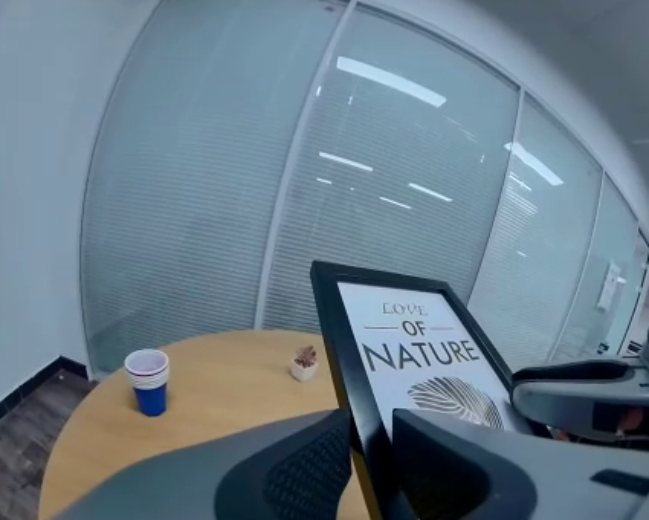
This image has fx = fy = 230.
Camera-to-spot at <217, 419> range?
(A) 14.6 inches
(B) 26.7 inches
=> A
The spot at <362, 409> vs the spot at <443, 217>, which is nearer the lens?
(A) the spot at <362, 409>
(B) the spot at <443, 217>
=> A
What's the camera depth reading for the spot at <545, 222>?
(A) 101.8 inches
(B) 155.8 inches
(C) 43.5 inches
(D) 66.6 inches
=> C
